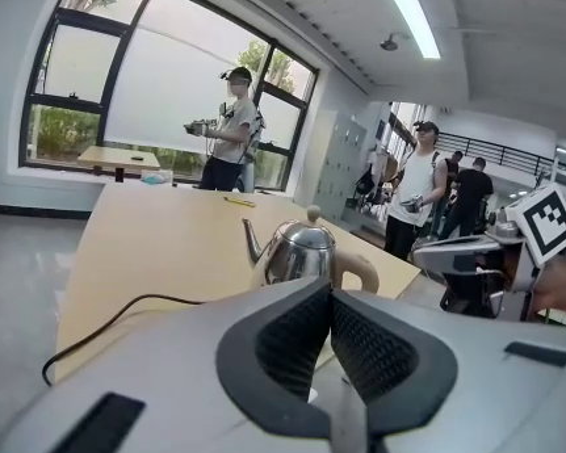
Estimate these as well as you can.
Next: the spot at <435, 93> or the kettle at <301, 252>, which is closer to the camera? the kettle at <301, 252>
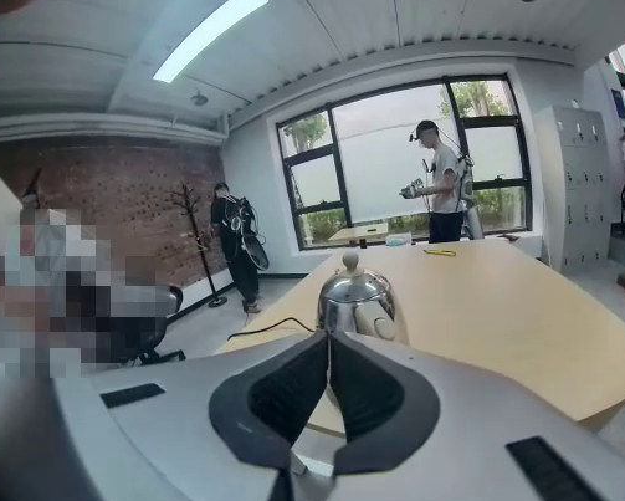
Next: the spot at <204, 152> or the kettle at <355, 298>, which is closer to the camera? the kettle at <355, 298>
